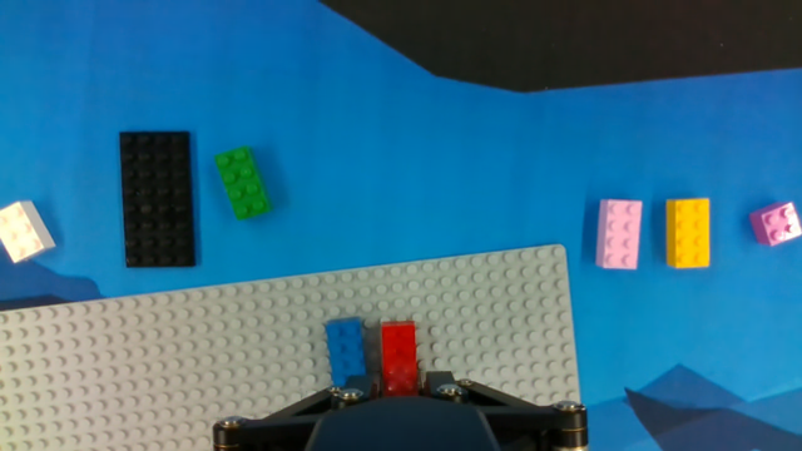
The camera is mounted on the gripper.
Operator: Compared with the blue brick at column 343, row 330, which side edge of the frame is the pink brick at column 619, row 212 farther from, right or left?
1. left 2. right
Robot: 1. left
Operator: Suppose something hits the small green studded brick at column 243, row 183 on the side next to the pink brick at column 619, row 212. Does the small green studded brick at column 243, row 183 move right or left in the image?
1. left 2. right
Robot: 1. left
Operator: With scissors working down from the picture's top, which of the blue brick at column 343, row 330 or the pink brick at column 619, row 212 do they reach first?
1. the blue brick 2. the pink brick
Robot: 2. the pink brick
